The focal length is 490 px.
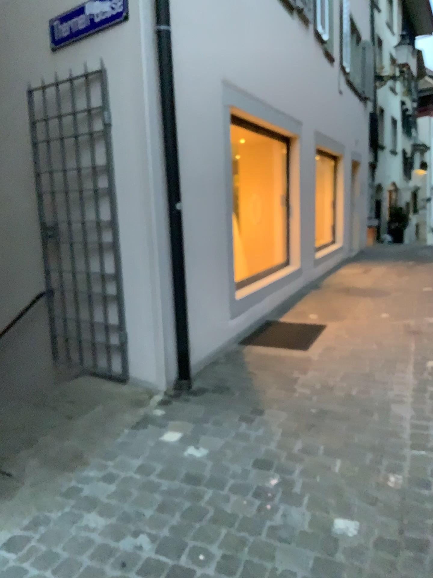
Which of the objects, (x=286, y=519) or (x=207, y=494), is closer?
(x=286, y=519)

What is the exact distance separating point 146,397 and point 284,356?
124 centimetres

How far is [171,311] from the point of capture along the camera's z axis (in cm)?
319

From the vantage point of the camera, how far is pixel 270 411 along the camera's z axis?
2936mm

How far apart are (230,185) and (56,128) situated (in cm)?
145

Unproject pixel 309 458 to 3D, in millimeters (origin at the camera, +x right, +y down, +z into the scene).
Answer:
(459, 862, 2391)

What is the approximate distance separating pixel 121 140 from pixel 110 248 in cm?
74

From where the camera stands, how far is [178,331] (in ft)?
10.9

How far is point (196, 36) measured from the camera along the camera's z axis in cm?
344

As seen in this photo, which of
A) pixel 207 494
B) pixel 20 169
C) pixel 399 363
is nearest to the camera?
pixel 207 494

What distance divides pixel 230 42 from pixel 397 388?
3020 millimetres

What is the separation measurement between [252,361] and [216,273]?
76 centimetres

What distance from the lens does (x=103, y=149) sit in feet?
10.9

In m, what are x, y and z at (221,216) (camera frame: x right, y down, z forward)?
(0.04, -0.54, 4.01)

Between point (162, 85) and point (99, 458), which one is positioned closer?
point (99, 458)

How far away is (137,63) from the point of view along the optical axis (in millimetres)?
2984

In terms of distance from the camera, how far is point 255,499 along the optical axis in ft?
6.80

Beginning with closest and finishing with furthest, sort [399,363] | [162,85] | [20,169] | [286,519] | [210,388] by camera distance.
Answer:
[286,519] → [162,85] → [210,388] → [399,363] → [20,169]

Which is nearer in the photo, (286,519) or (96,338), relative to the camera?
(286,519)

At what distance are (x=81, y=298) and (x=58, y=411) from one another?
0.98 meters

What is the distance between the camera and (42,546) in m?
1.81

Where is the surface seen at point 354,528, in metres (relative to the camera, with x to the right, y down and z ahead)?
(0.54, 0.95, 1.89)

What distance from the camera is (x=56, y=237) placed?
385 centimetres
